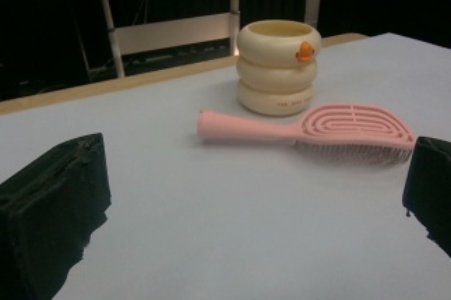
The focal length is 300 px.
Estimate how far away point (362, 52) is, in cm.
58.6
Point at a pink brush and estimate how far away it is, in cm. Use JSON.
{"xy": [344, 131], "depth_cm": 30.4}
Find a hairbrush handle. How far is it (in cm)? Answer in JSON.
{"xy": [218, 126], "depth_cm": 31.7}
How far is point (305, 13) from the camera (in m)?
2.150
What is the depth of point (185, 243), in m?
0.233
